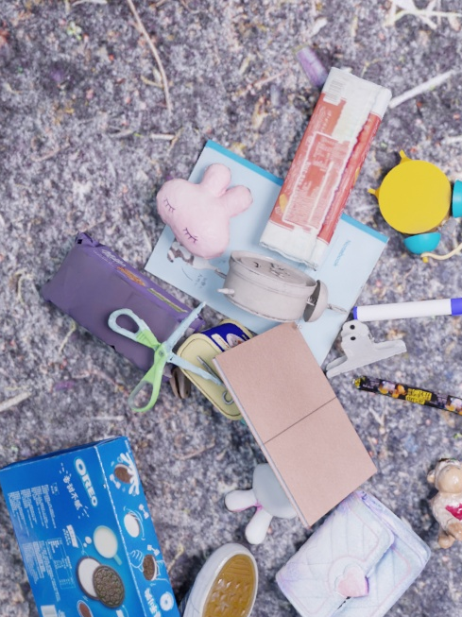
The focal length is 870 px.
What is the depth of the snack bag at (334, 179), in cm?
100.7
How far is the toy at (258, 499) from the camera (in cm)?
105.0
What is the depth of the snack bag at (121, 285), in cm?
105.1
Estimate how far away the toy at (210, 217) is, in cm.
102.7
